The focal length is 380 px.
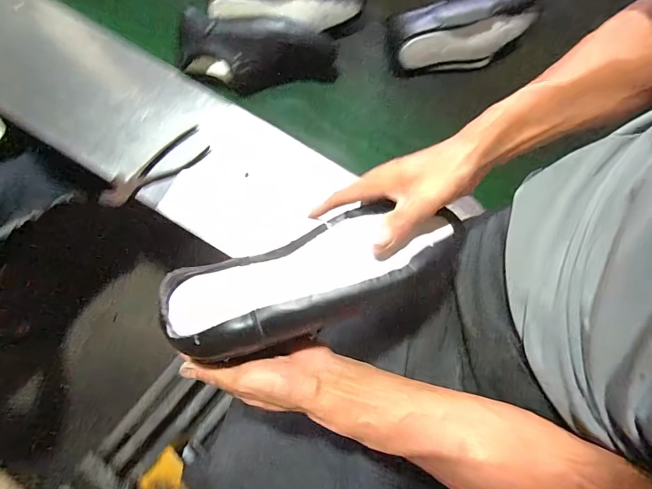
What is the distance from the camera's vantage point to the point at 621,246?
27.6 cm

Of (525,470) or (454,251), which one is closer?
(525,470)

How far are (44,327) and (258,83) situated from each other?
974 millimetres

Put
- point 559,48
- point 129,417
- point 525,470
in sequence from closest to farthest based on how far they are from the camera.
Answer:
point 525,470 → point 559,48 → point 129,417

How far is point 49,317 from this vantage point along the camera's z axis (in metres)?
1.12

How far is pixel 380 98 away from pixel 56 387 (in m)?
1.15

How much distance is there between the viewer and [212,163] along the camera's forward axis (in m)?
0.63

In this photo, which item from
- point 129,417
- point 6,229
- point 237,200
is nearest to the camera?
point 237,200

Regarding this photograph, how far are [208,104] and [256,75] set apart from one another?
100 mm

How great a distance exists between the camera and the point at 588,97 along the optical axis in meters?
0.33

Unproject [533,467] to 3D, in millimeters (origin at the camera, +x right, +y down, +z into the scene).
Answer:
(167, 179, 309)

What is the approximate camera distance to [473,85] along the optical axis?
2.376ft

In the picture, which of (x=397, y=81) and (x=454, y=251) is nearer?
(x=454, y=251)

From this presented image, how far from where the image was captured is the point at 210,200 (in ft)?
2.00

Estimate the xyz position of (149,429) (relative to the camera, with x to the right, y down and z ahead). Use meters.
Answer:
(-0.520, 0.544, 1.116)

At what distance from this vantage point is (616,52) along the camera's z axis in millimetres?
323

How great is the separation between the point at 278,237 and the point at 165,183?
217 millimetres

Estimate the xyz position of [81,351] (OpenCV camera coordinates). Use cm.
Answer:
(-73.9, 32.2, 113.9)

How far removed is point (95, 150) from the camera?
2.144ft

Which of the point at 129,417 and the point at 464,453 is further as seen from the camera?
the point at 129,417

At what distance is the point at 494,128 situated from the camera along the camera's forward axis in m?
0.33

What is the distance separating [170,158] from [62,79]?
23.1 centimetres

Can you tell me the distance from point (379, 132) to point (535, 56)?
31.5cm
